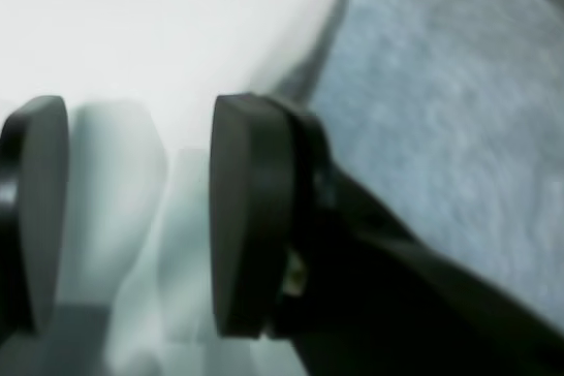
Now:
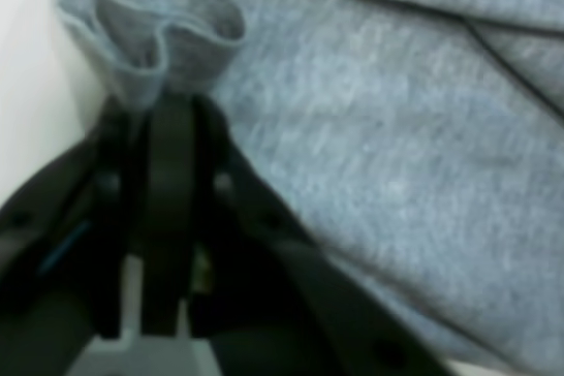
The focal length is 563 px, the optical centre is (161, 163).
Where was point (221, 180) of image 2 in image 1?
on the gripper
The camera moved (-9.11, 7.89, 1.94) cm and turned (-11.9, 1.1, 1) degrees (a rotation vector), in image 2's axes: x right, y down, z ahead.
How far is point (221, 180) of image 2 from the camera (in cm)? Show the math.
Same point in image 1: it moves with the camera, so can't triangulate
Estimated depth ~ 9.5 cm
